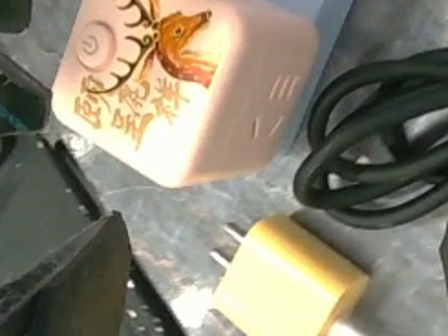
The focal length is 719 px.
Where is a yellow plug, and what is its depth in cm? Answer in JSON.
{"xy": [287, 295], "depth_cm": 25.4}
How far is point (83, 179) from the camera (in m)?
0.343
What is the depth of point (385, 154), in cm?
26.2
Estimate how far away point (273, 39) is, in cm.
21.2
